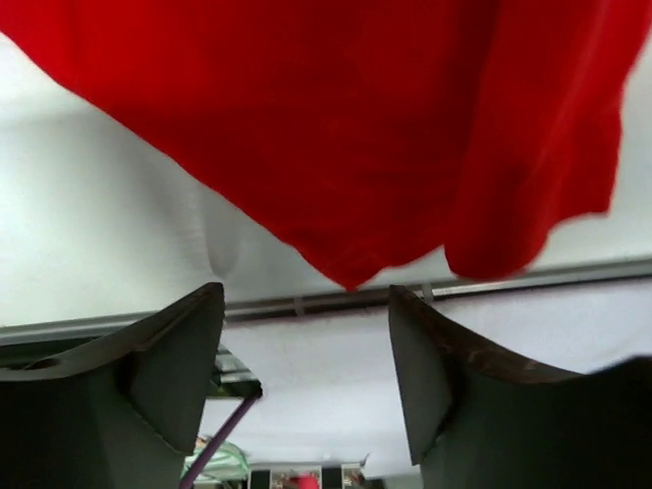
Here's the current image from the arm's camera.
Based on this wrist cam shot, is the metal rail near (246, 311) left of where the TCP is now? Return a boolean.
true
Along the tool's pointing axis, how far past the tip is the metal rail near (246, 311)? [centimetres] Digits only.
0.5
